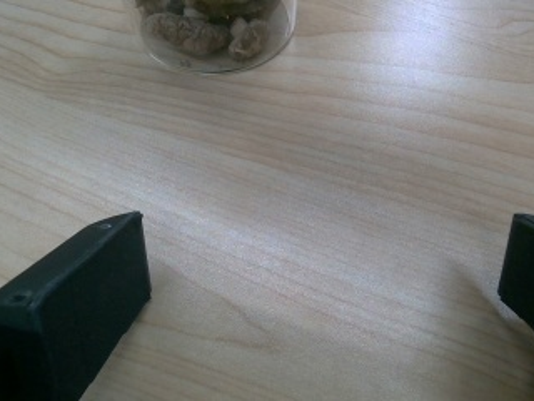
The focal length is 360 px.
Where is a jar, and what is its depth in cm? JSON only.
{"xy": [206, 37], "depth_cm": 12.3}
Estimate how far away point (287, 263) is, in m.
0.101
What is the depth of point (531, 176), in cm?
11.9
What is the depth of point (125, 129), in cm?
12.0
